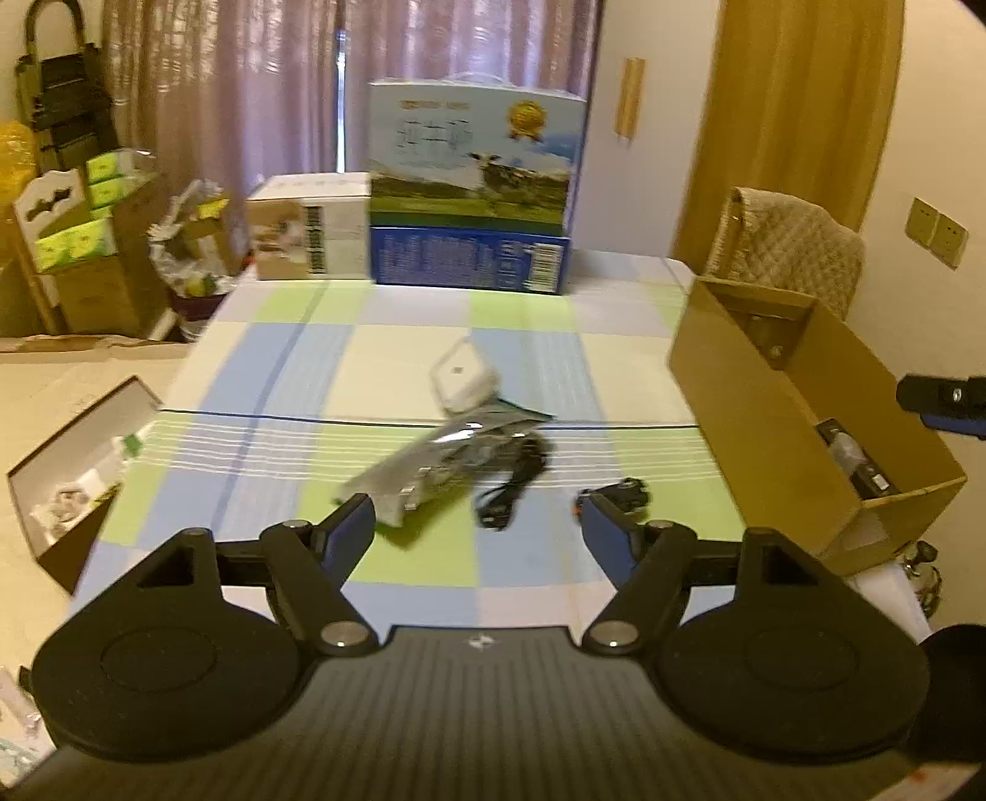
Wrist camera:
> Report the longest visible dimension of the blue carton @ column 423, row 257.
~28.5cm
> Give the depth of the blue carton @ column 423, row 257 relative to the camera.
~63.7cm
